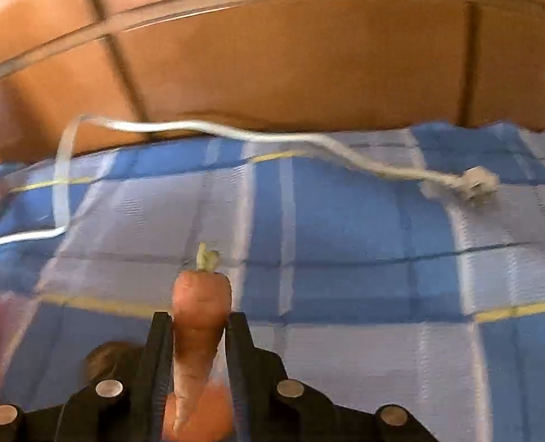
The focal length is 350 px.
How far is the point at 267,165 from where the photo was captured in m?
0.306

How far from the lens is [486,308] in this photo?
203 mm

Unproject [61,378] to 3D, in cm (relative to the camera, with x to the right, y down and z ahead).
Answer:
(-14.3, 11.3, 19.1)

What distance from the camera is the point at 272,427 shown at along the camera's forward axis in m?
0.066

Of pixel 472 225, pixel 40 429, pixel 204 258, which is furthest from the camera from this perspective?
pixel 472 225

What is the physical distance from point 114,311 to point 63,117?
289 millimetres

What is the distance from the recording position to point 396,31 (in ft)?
0.954

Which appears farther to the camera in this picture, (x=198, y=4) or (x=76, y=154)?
(x=76, y=154)

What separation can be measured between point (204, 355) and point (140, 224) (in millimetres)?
209

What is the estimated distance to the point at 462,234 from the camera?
22.1cm

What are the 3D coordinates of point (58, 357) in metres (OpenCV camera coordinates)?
(-0.153, 0.102, 0.203)

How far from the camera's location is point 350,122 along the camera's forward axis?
0.368 meters

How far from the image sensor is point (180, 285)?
0.116 m

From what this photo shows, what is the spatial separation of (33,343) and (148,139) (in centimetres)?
27.2

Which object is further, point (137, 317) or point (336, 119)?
point (336, 119)

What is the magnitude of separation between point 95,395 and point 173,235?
22.2cm

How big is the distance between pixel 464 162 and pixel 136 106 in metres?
0.364

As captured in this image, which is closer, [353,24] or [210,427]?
[210,427]

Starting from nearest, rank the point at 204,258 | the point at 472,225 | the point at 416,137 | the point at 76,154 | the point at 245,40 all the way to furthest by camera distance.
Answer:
the point at 204,258
the point at 472,225
the point at 245,40
the point at 416,137
the point at 76,154

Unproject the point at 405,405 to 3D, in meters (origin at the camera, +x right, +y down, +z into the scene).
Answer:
(0.084, 0.104, 0.172)

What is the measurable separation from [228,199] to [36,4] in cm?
31.0

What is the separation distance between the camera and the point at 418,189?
0.859ft

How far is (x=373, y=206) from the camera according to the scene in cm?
25.4
